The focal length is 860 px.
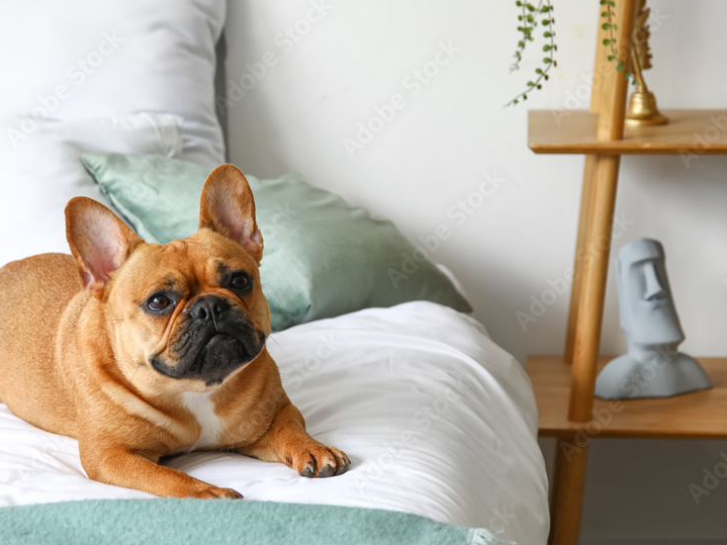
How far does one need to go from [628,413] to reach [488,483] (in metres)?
0.68

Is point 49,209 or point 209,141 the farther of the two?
point 209,141

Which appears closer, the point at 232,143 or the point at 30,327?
the point at 30,327

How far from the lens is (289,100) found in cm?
190

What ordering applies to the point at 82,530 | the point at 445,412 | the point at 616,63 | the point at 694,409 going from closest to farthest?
the point at 82,530
the point at 445,412
the point at 616,63
the point at 694,409

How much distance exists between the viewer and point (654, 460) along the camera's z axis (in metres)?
2.02

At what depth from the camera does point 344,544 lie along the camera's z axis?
2.51 feet

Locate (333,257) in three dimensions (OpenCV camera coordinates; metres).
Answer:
(-0.05, -0.03, 1.45)

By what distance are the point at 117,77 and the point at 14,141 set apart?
30 centimetres

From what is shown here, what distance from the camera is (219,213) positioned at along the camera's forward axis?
1045 millimetres

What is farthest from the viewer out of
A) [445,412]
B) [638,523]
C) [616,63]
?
[638,523]

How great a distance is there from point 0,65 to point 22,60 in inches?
1.7

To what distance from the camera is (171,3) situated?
172cm

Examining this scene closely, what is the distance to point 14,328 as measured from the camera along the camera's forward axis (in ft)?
3.80

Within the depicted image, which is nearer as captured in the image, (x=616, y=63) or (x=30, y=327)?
(x=30, y=327)

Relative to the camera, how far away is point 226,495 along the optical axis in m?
0.87

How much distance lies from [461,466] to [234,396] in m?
0.28

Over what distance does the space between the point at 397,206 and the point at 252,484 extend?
3.62 feet

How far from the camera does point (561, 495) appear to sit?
165cm

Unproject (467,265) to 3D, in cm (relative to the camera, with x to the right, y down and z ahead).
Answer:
(24, -2, 198)

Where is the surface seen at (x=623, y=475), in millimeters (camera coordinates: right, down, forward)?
(599, 469, 2025)

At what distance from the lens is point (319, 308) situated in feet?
4.70

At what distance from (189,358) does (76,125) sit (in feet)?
2.61
